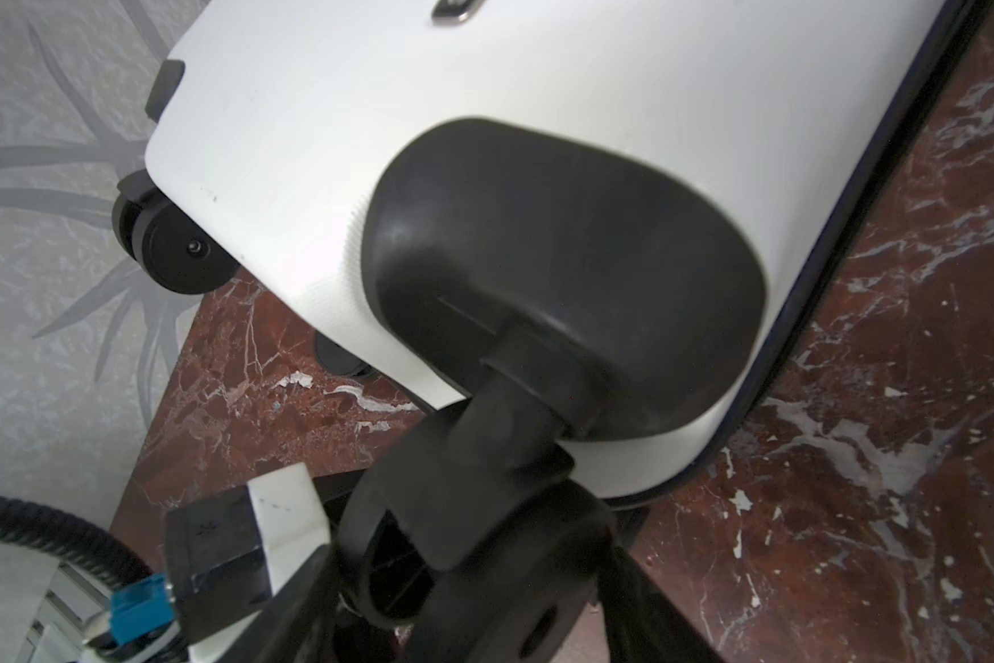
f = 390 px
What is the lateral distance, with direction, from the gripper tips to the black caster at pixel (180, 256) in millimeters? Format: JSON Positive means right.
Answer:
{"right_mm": -165}
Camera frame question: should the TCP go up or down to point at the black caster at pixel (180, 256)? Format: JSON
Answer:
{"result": "up"}
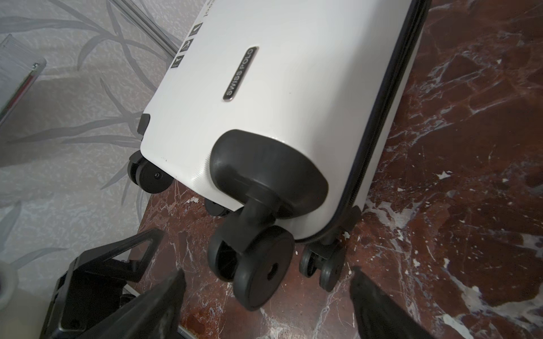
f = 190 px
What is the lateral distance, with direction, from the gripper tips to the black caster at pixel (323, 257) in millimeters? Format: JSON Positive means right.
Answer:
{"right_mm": 75}
